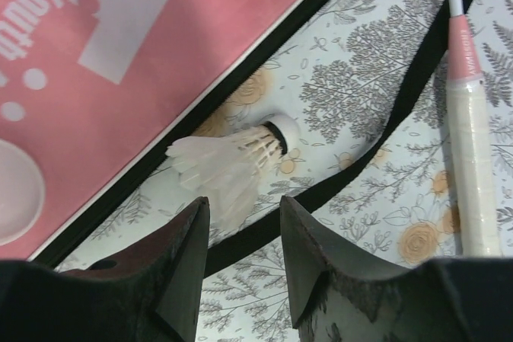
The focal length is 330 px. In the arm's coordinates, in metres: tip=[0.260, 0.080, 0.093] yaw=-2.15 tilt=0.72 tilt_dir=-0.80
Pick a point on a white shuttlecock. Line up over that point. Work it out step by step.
White shuttlecock: pixel (223, 164)
Going straight down, the gripper lands at: (225, 174)
Gap right in the image ≈ -0.001 m
Gap up in the image ≈ 0.005 m
Image right, in the arm's axes = (cos(yaw), sin(yaw)) = (cos(-2.15), sin(-2.15)) = (-0.547, -0.837)
Image up, in the arm's axes = (-sin(yaw), cos(yaw)) = (0.837, -0.547)
Move = gap right × image right + gap up × image up = -0.001 × (-0.547, -0.837) + 0.005 × (0.837, -0.547) = (0.005, -0.002) m
Target = tip + move = (0.260, 0.080) + (0.005, -0.002) = (0.265, 0.078) m
Distance to move = √(0.005² + (-0.002)²) = 0.005 m
Lined up already (within 0.02 m)? 0.005 < 0.02, so yes
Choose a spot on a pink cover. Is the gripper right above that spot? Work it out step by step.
Pink cover: pixel (71, 95)
Going straight down, the gripper lands at: (225, 174)
Gap right in the image ≈ -0.091 m
Gap up in the image ≈ 0.051 m
Image right, in the arm's axes = (cos(yaw), sin(yaw)) = (cos(-2.15), sin(-2.15)) = (-0.547, -0.837)
Image up, in the arm's axes = (-sin(yaw), cos(yaw)) = (0.837, -0.547)
Move = gap right × image right + gap up × image up = -0.091 × (-0.547, -0.837) + 0.051 × (0.837, -0.547) = (0.092, 0.048) m
Target = tip + move = (0.260, 0.080) + (0.092, 0.048) = (0.352, 0.128) m
Distance to move = √(0.092² + 0.048²) = 0.104 m
Lined up (within 0.02 m)? 0.104 ≥ 0.02, so no
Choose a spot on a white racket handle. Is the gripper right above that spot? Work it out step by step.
White racket handle: pixel (467, 118)
Going straight down, the gripper lands at: (225, 174)
Gap right in the image ≈ 0.182 m
Gap up in the image ≈ 0.034 m
Image right, in the arm's axes = (cos(yaw), sin(yaw)) = (cos(-2.15), sin(-2.15)) = (-0.547, -0.837)
Image up, in the arm's axes = (-sin(yaw), cos(yaw)) = (0.837, -0.547)
Move = gap right × image right + gap up × image up = 0.182 × (-0.547, -0.837) + 0.034 × (0.837, -0.547) = (-0.071, -0.171) m
Target = tip + move = (0.260, 0.080) + (-0.071, -0.171) = (0.189, -0.091) m
Distance to move = √((-0.071)² + (-0.171)²) = 0.185 m
Lined up (within 0.02 m)? 0.185 ≥ 0.02, so no
